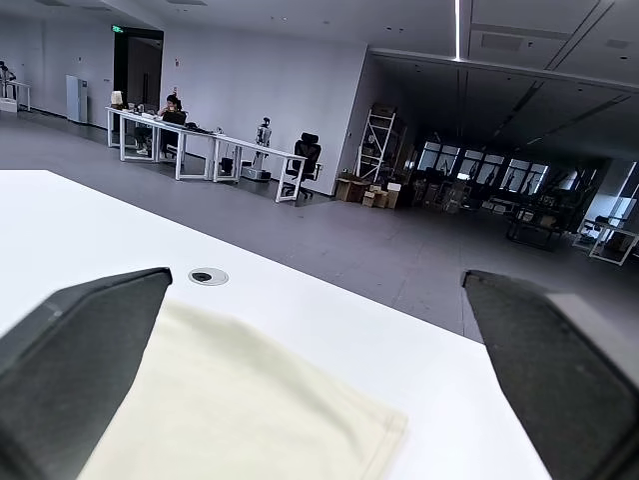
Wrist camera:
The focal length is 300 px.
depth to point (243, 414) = 25 centimetres
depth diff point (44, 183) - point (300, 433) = 46 centimetres
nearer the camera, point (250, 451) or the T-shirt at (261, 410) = Point (250, 451)
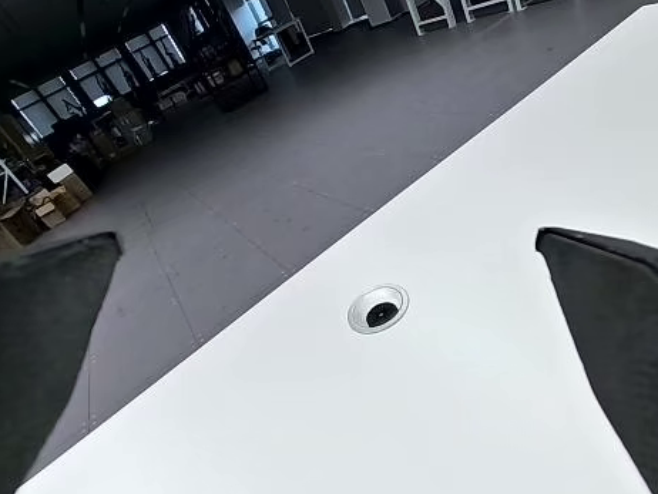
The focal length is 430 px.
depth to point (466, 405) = 29 centimetres
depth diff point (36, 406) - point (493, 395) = -21 centimetres
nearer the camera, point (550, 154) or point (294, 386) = Point (294, 386)
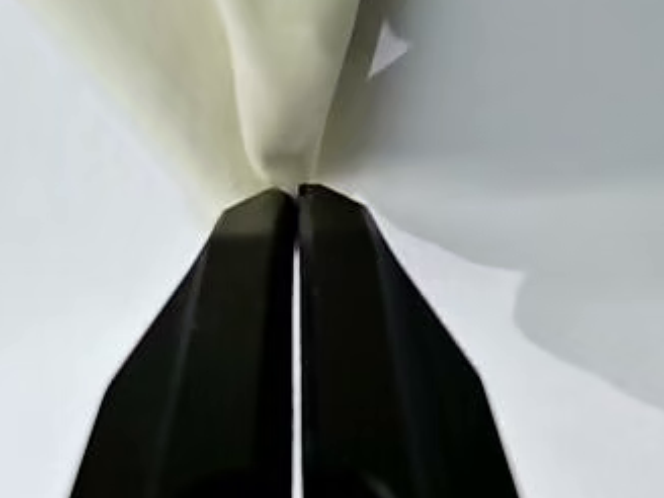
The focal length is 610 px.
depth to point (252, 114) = 10 centimetres
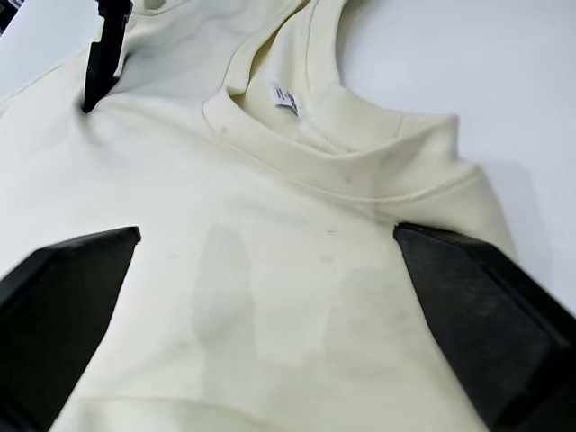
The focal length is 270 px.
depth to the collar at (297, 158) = 12 centimetres
